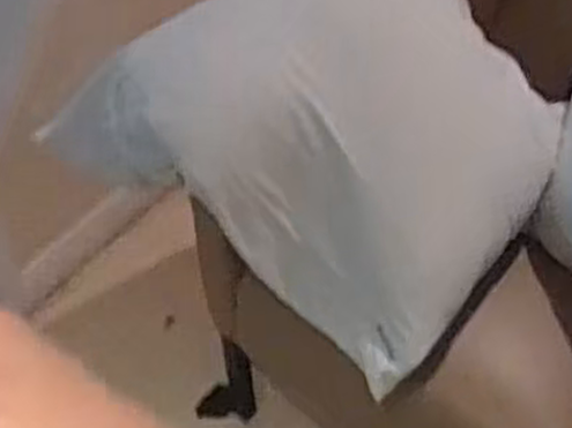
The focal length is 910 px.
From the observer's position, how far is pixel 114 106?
3.696ft

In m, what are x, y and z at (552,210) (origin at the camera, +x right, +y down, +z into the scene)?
(0.324, -0.004, 1.108)

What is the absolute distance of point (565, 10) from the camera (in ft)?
4.100

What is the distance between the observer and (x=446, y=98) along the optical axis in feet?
3.203

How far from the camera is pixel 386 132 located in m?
0.968

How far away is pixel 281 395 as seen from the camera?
4.934ft

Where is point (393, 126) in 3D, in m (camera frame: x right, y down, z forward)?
(0.114, -0.093, 0.969)

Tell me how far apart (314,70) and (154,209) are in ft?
2.965

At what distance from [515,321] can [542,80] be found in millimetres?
368

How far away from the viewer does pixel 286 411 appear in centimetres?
151.2

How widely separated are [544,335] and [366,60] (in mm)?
396

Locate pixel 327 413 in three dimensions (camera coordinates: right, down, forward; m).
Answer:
(0.066, 0.319, 1.441)

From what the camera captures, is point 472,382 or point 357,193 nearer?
point 357,193

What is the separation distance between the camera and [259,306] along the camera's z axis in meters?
1.469

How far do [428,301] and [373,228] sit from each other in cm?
9.9

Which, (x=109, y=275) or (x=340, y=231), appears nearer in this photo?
(x=340, y=231)

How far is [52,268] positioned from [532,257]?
0.985 m

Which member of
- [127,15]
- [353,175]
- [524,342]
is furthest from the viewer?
[127,15]

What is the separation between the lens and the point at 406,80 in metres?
0.980

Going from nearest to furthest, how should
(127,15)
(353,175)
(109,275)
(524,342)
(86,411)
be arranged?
1. (86,411)
2. (353,175)
3. (524,342)
4. (127,15)
5. (109,275)

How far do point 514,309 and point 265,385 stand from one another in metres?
0.530

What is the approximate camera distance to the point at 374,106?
973mm
